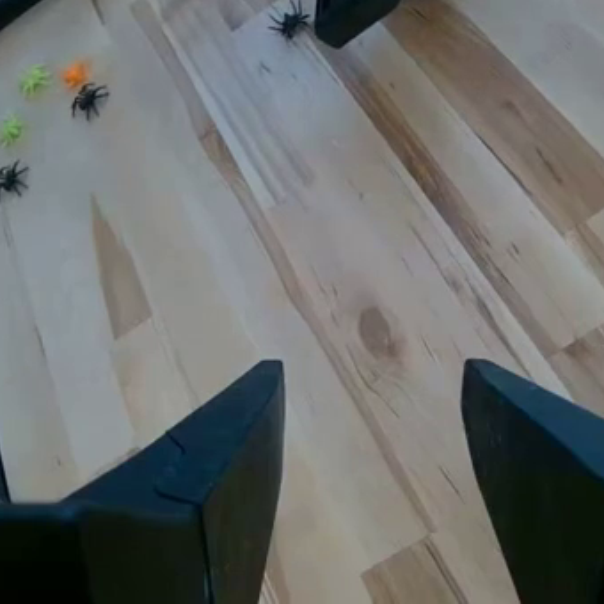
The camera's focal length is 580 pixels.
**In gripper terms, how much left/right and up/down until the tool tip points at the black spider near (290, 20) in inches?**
1.5 in left; 3.5 in up

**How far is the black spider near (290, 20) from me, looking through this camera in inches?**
16.4 in

